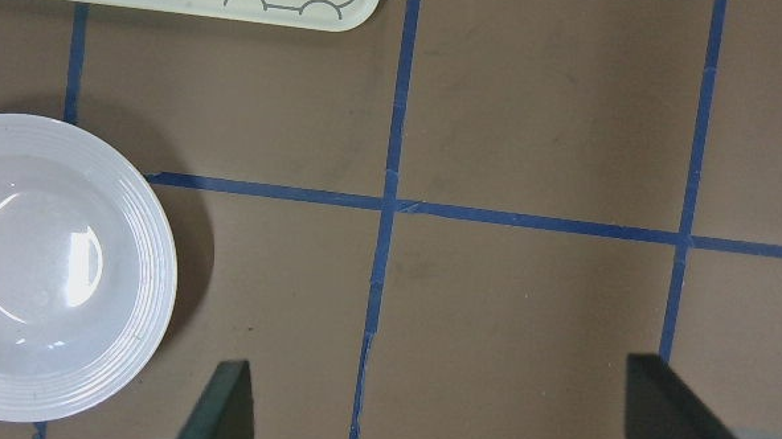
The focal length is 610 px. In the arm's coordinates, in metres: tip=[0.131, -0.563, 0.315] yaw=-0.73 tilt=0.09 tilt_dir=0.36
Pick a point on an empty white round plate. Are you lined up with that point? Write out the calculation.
Empty white round plate: pixel (56, 270)
Where the gripper would land: (388, 219)
Gap right in the image: about -0.254 m
Gap up in the image: about -0.033 m
Image right, in the arm's axes = (cos(yaw), sin(yaw)) = (cos(-0.73), sin(-0.73)) = (0.745, -0.667)
Image up, in the arm's axes = (-sin(yaw), cos(yaw)) = (0.667, 0.745)
Move = gap right * image right + gap up * image up = -0.254 * (0.745, -0.667) + (-0.033) * (0.667, 0.745) = (-0.211, 0.145) m
Target = tip + move = (0.131, -0.563) + (-0.211, 0.145) = (-0.080, -0.418) m
Length of the move = sqrt((-0.211)^2 + 0.145^2) = 0.256 m
Lined up (within 0.02 m)? 0.256 >= 0.02, so no
